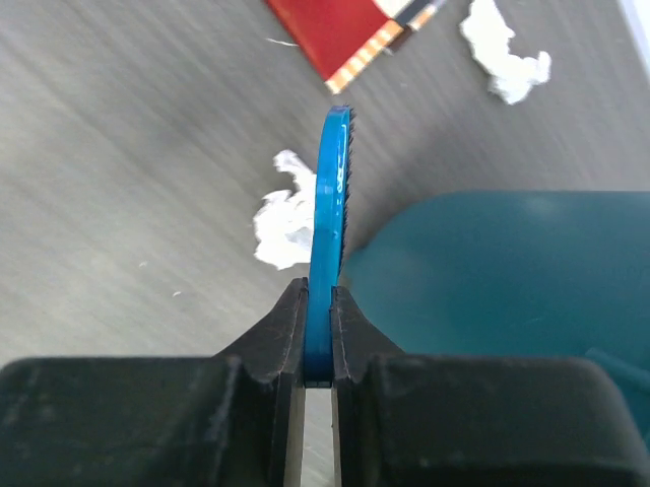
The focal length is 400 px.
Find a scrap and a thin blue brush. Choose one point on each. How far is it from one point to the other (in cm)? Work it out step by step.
Scrap: pixel (285, 217), depth: about 31.8 cm
Thin blue brush: pixel (330, 194), depth: about 15.2 cm
Difference in the image plane: about 3.4 cm
Depth difference = 31.8 - 15.2 = 16.6 cm
Straight-line distance = sqrt(difference in the image plane^2 + depth difference^2) = sqrt(3.4^2 + 16.6^2) = 16.9 cm
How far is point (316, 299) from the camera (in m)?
0.122
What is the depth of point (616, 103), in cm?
45.5
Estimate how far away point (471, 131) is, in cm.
38.7
